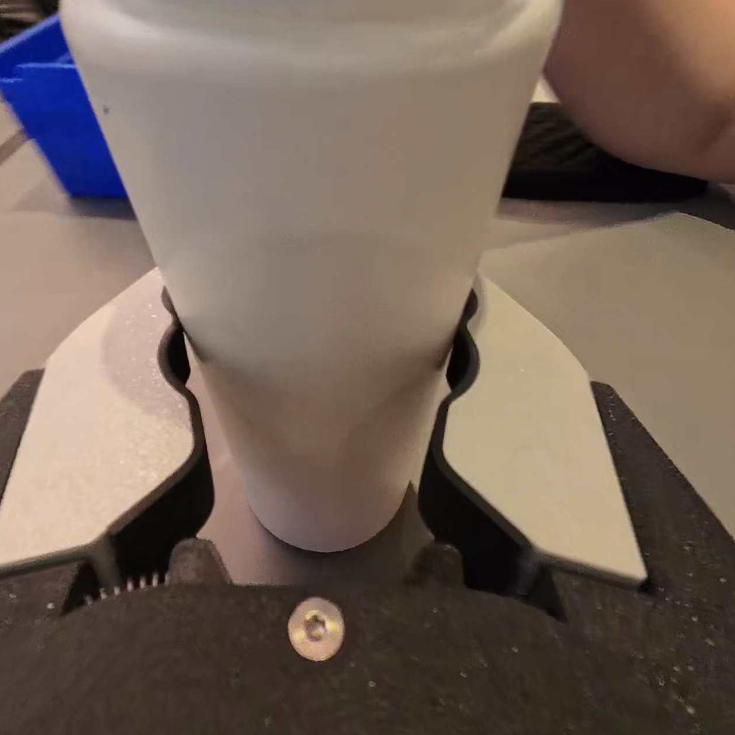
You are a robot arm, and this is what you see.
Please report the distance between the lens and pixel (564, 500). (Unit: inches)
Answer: 2.9 in or so.
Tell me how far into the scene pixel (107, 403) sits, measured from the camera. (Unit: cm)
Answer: Its depth is about 7.8 cm.
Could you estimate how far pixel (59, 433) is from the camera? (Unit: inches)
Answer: It's about 2.9 in away.
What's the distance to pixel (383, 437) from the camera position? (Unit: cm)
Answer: Estimated at 11.7 cm.
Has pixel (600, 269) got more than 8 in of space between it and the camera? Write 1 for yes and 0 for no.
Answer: 1
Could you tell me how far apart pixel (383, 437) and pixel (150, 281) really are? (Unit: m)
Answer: About 0.068 m apart.
